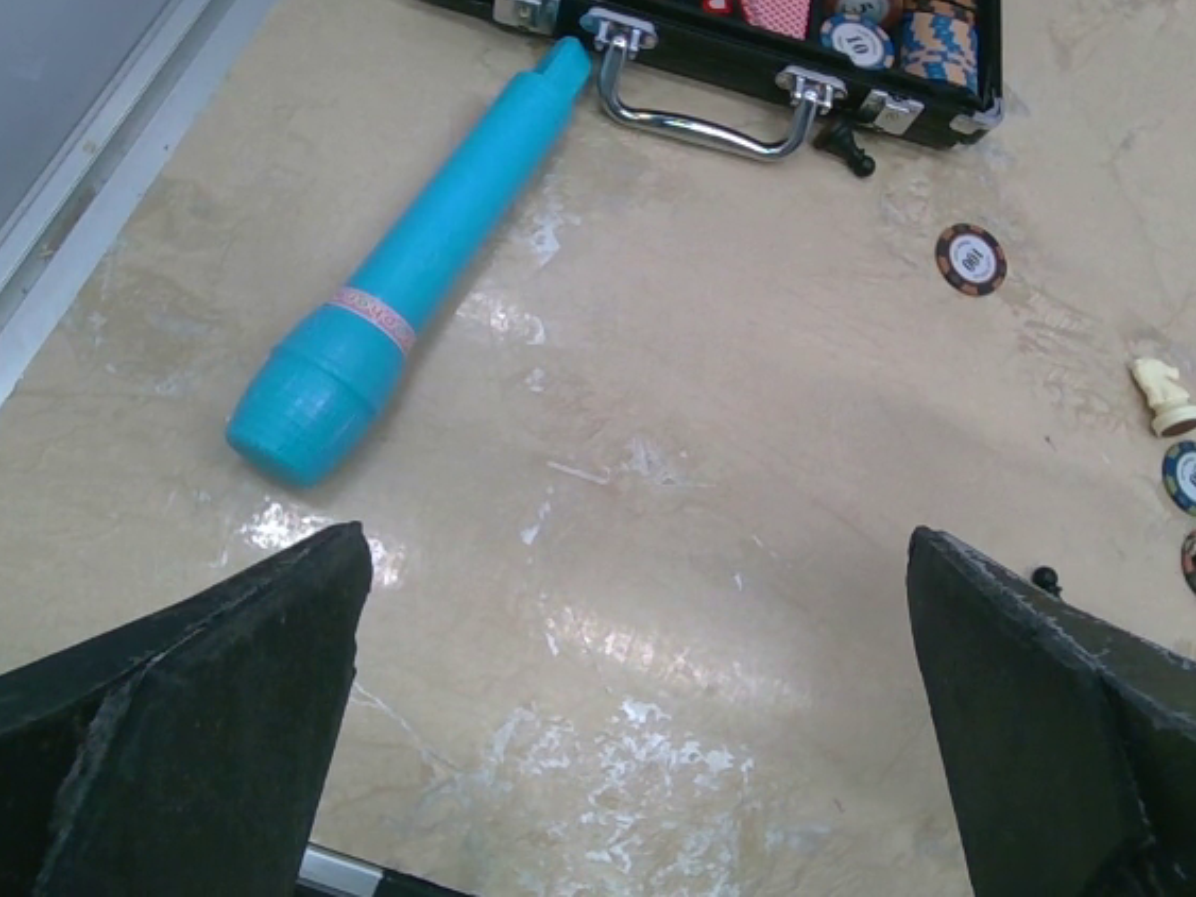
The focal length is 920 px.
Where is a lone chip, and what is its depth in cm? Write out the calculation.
Pixel: (969, 258)
Edges: (942, 232), (998, 287)
Apparent span = sqrt((998 - 942)**2 + (287 - 232)**2) = 78 px
Actual span ~ 4.0 cm
Distance = focal length * actual span / apparent span = 920 * 4.0 / 78 = 47.2 cm
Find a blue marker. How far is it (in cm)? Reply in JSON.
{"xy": [411, 279], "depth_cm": 35.2}
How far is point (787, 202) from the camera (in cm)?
45.0
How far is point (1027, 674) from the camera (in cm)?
9.8
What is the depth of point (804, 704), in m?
0.38
